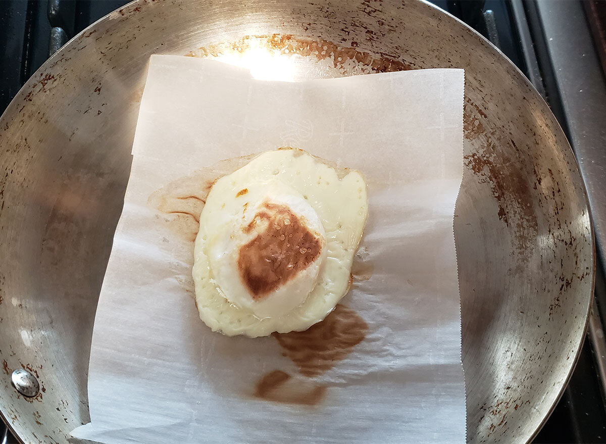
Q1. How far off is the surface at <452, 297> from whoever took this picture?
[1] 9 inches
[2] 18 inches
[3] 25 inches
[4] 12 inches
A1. [4]

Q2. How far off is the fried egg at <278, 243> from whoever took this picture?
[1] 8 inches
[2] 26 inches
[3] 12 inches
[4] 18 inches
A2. [3]

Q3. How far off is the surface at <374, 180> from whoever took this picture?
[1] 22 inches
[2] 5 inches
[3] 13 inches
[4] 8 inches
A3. [3]

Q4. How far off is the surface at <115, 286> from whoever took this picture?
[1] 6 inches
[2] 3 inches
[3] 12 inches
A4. [3]

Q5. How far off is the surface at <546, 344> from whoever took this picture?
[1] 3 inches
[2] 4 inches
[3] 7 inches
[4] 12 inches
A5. [4]

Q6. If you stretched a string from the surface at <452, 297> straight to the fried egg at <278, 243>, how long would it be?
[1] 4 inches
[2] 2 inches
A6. [1]

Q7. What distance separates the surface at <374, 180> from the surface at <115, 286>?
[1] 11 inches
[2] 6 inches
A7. [2]

